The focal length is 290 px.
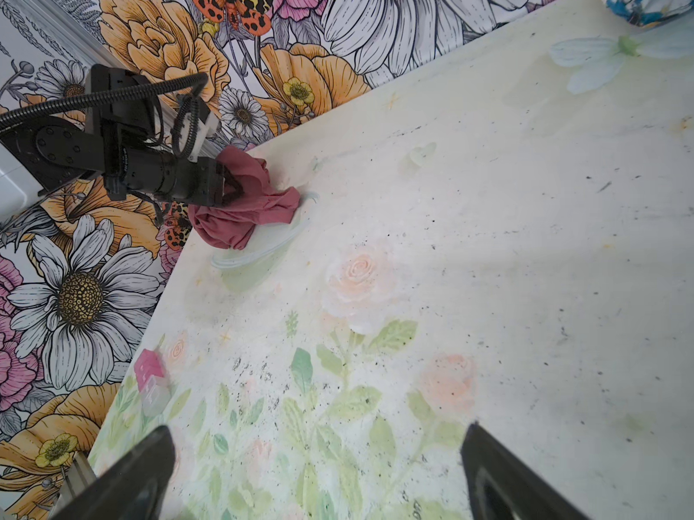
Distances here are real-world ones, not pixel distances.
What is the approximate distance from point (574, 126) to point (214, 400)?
0.502 metres

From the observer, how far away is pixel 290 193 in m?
0.471

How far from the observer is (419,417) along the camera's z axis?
24.7 centimetres

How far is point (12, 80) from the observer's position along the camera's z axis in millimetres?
497

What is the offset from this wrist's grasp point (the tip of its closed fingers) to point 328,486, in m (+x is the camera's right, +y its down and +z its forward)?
(-0.007, 0.140, 0.167)

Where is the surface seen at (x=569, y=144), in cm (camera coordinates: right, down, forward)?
(19.7, -9.6, 28.9)

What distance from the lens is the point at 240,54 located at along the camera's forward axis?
552mm

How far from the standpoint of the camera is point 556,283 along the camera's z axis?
243 mm

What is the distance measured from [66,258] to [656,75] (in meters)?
0.884

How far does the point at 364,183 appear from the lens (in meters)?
0.421

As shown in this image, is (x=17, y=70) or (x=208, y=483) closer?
(x=208, y=483)

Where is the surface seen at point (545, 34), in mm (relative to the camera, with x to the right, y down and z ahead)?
(218, -235, 364)

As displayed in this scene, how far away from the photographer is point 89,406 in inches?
21.99

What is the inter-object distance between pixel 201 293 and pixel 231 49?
1.436ft

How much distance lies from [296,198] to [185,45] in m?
0.388

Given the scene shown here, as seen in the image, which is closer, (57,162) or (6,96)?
(57,162)

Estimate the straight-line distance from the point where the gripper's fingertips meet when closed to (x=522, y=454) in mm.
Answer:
185

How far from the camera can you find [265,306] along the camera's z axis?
417 millimetres

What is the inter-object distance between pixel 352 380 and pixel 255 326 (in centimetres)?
18.3

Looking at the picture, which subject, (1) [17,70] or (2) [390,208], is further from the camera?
(1) [17,70]

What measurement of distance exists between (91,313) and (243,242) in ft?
1.278

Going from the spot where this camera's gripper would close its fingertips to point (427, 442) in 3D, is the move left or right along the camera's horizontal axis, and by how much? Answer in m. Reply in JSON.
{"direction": "right", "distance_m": 0.074}

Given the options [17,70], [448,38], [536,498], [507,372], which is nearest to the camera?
[536,498]

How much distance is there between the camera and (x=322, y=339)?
1.100ft

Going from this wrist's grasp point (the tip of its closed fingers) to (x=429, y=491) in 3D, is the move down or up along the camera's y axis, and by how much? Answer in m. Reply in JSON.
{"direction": "down", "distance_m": 0.109}

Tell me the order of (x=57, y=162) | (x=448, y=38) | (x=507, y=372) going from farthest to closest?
(x=448, y=38), (x=57, y=162), (x=507, y=372)

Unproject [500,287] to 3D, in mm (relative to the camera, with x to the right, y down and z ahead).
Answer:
(129, 22, 262)
